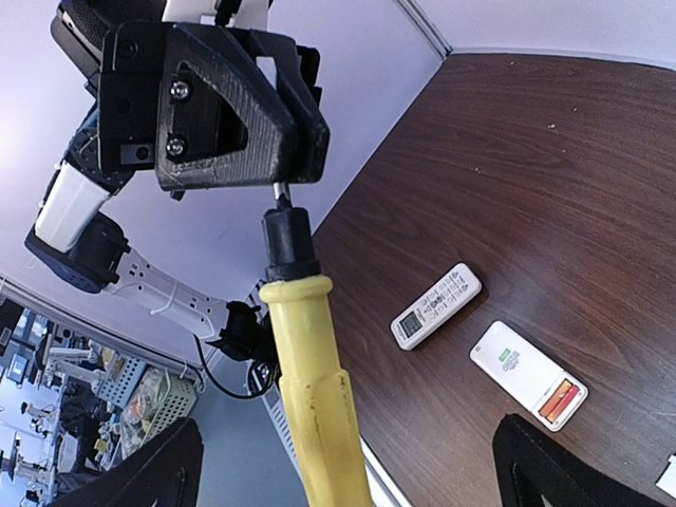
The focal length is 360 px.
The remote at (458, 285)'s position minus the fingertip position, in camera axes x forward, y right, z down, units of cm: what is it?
(34.0, 14.4, -1.1)
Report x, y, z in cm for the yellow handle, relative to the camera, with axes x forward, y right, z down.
(8.4, -0.6, 3.7)
